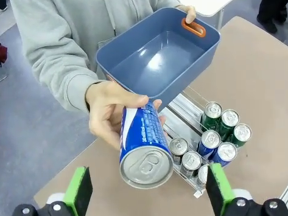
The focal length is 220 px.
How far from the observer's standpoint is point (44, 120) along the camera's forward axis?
1.824 m

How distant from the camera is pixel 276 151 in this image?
25.37 inches

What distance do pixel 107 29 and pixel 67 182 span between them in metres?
0.504

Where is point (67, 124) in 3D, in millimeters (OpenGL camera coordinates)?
(-651, -147, -1782)

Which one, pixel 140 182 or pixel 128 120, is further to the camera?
pixel 128 120

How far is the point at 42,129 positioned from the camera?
70.35 inches

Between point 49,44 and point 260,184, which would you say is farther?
point 260,184

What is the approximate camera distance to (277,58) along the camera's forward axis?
811 mm

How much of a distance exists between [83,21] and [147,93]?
0.249 m

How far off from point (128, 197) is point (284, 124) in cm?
60.1

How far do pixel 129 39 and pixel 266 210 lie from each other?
1.723 feet

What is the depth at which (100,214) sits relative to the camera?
62.8cm

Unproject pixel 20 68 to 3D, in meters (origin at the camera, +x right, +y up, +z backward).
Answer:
(-1.397, 0.428, -2.175)

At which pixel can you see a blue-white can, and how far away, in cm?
(145, 147), 20.6 cm

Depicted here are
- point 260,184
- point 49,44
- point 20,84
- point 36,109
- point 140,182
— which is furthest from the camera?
point 20,84

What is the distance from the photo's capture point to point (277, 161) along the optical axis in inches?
24.76

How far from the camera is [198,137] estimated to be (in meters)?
0.701

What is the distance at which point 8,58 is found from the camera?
2292 mm
